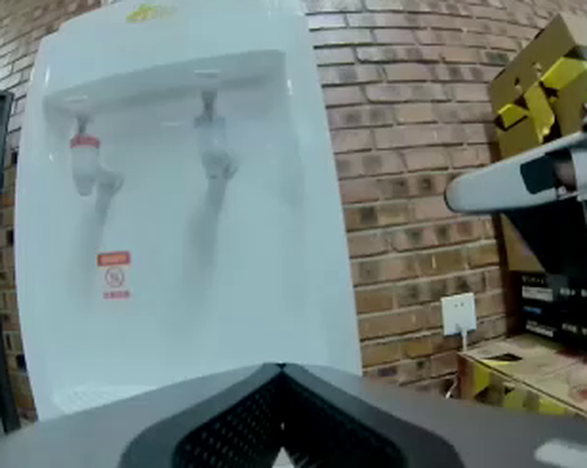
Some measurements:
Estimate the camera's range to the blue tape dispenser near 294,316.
can't see any blue tape dispenser
Find the dispenser. Give the pixel, then the depth in mm.
180,212, 239 mm
I want to know how far the surface at 364,368 is from the surface at 265,46.
630 mm
Judging from the image, how far is the surface at 124,314 from the surface at 210,257?
95 mm
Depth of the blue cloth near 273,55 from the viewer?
no blue cloth visible
